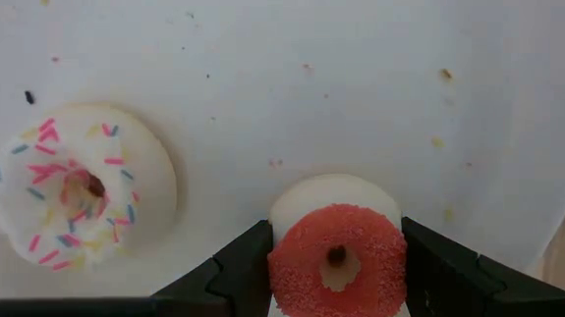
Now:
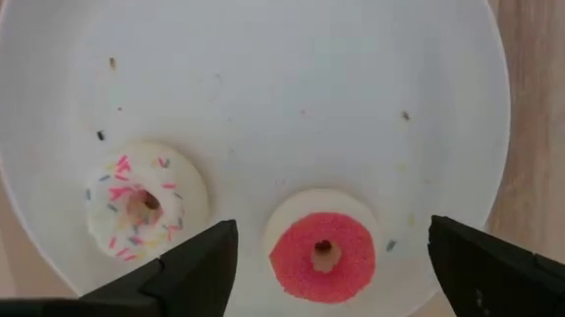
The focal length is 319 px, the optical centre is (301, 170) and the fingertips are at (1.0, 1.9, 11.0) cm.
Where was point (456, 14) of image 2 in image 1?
out of view
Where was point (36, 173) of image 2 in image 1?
out of view
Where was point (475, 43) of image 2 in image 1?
out of view
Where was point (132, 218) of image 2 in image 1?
[68, 210]
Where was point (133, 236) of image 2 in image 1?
[66, 234]
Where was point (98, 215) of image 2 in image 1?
[14, 204]
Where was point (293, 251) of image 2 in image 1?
[293, 261]
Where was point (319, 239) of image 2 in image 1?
[331, 243]
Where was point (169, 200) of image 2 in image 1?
[116, 182]
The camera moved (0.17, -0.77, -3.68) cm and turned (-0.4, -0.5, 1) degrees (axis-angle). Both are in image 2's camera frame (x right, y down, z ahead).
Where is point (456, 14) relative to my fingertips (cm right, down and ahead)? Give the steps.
In image 1: out of view, so can't triangulate
Estimated depth ≈ 11.4 cm
Right of the camera = (x − centre x) × depth / focal length = (456 − 301) × 11.4 / 319 = 5.5 cm
Down from the camera = (y − centre y) × depth / focal length = (14 − 170) × 11.4 / 319 = -5.6 cm
Offset = (right, down, depth) − fingertips = (5.5, -5.6, 11.4) − (1.0, 1.9, 11.0) = (4.5, -7.5, 0.4) cm
Between the fingers? no
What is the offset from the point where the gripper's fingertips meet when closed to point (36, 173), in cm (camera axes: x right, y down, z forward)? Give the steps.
In image 1: out of view, so can't triangulate
Estimated depth ≈ 12.8 cm
Right of the camera ≈ -10.8 cm
Down from the camera ≈ 0.1 cm
Offset = (right, down, depth) − fingertips = (-10.8, 0.1, 12.8) − (1.0, 1.9, 11.0) = (-11.8, -1.8, 1.8) cm
Between the fingers? no
